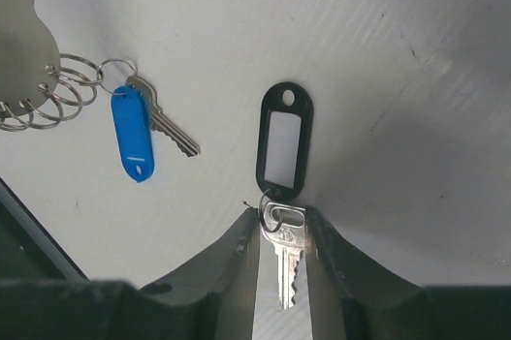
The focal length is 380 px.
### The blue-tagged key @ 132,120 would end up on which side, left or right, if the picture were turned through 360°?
left

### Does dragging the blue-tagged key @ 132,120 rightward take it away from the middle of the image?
no

